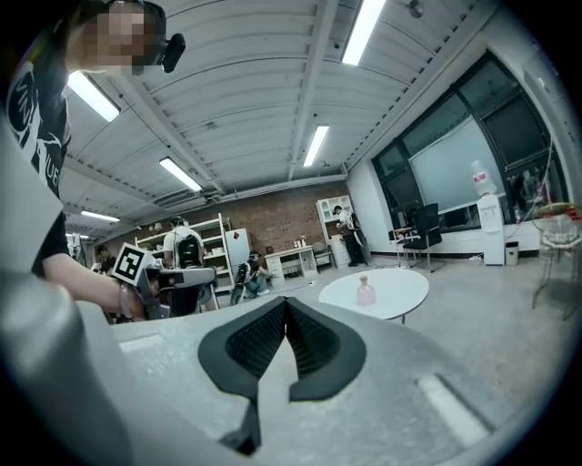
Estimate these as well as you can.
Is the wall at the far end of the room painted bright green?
No, the far wall is brown brick.
What distance is there between the table seen at (400, 287) and point (254, 258)? Tell me briefly.
Roughly 8.3 ft in a straight line.
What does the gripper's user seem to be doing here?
Reaching toward a small pinkish bottle
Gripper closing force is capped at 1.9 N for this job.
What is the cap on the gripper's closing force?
1.9 N
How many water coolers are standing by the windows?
There is one water cooler.
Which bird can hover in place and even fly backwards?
The hummingbird can hover and fly backwards.
